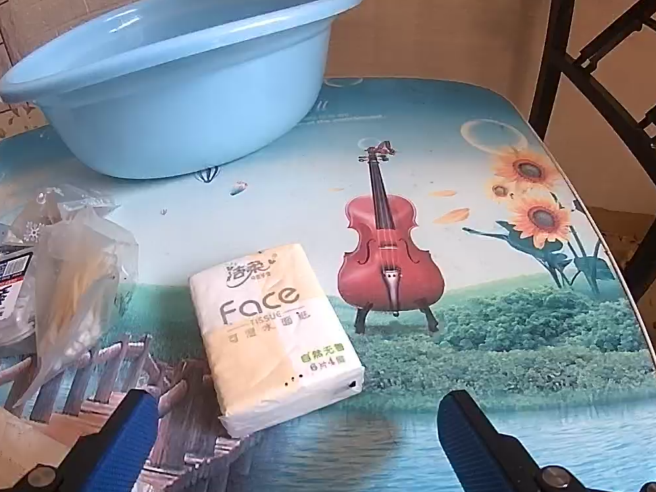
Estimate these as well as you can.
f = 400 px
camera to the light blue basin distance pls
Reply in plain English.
That's 16.8 centimetres.
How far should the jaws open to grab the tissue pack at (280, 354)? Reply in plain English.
Something like 4.5 centimetres.
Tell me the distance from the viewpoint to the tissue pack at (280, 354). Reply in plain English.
Estimated at 12.7 centimetres.
